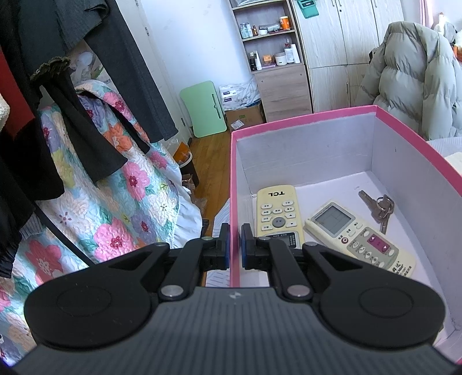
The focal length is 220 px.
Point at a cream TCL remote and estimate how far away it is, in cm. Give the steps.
Pixel: (278, 213)
Edge pixels: (256, 219), (300, 216)
Size in the image = sqrt((300 - 256)^2 + (219 - 216)^2) = 44 px
Actual size: about 5.4 cm
Distance = focal length * actual size / size in the image = 220 * 5.4 / 44 = 27.0 cm
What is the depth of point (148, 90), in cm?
69.5
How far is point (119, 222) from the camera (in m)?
0.625
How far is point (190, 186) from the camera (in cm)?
150.2
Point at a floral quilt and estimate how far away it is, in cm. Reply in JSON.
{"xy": [126, 213], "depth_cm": 76.3}
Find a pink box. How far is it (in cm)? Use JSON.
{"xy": [340, 153], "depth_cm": 27.3}
